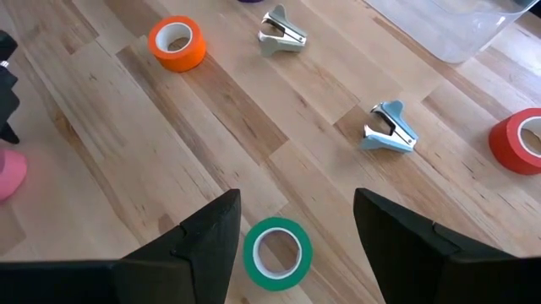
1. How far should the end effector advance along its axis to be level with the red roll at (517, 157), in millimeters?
140 millimeters
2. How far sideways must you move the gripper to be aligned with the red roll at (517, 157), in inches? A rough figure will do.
8 inches right
